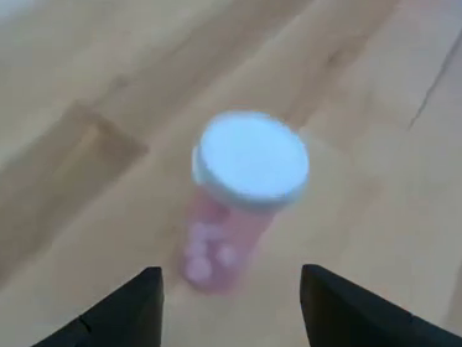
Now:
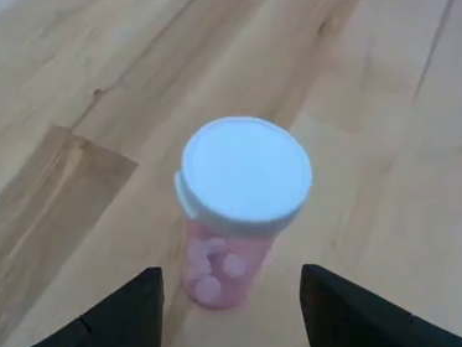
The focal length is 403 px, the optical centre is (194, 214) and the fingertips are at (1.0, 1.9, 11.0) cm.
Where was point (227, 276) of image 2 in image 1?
[220, 264]
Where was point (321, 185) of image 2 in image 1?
[312, 195]
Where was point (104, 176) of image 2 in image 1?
[116, 155]
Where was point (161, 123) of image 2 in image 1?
[174, 117]
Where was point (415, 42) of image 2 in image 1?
[414, 86]
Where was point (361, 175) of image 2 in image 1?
[349, 192]
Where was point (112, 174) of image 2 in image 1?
[123, 154]
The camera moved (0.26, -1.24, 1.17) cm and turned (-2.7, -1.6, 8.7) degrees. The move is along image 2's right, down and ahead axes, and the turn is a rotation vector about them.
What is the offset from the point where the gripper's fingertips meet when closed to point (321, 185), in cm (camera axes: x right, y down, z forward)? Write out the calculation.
Same point in image 1: (312, 195)
Lens distortion: small
With the camera's turn undone = (312, 195) rotated by (2.7, 1.6, -8.7) degrees = (319, 157)
Parallax in y = 157 - 185 = -28 px
Pixels from centre = 157 - 214 = -57 px
Depth = (focal length * move down - pixels from centre * move ahead) / parallax = (403 * (-1.24) - (-57) * 1.17) / (-28) = (-499.72 - (-66.69)) / (-28) = -433.03 / (-28) = 15.5 cm
Right of the camera = (x - centre x) * depth / focal length = (321 - 194) * 15.5 / 403 = 4.9 cm
Down from the camera = (y - centre y) * depth / focal length = (185 - 214) * 15.5 / 403 = -1.1 cm
From the fingertips = (right, down, depth) - fingertips = (4.9, -1.1, 15.5) - (1.0, 1.9, 11.0) = (3.9, -3.0, 4.5) cm
Would closing now pinch that exact spot? no
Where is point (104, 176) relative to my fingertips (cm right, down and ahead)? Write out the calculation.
Same point in image 1: (116, 155)
Lens distortion: small
With the camera's turn undone = (116, 155) rotated by (2.7, 1.6, -8.7) degrees = (118, 148)
Parallax in y = 148 - 176 = -28 px
Pixels from centre = 148 - 214 = -66 px
Depth = (focal length * move down - pixels from centre * move ahead) / parallax = (403 * (-1.24) - (-66) * 1.17) / (-28) = (-499.72 - (-77.22)) / (-28) = -422.5 / (-28) = 15.1 cm
Right of the camera = (x - centre x) * depth / focal length = (104 - 194) * 15.1 / 403 = -3.4 cm
Down from the camera = (y - centre y) * depth / focal length = (176 - 214) * 15.1 / 403 = -1.4 cm
From the fingertips = (right, down, depth) - fingertips = (-3.4, -1.4, 15.1) - (1.0, 1.9, 11.0) = (-4.4, -3.3, 4.1) cm
Would closing now pinch that exact spot? no
